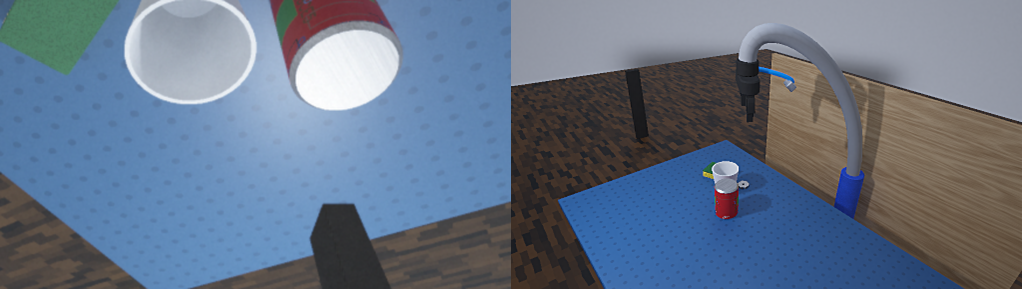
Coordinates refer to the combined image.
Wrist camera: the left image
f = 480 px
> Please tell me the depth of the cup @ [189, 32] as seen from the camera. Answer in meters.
about 0.402 meters
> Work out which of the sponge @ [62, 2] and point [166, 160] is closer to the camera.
the sponge @ [62, 2]
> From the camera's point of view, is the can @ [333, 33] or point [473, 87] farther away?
point [473, 87]
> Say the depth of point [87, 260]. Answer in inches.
about 86.1 inches
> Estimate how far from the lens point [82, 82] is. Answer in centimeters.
about 45.3 centimeters
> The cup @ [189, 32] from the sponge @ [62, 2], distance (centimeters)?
about 10.7 centimeters
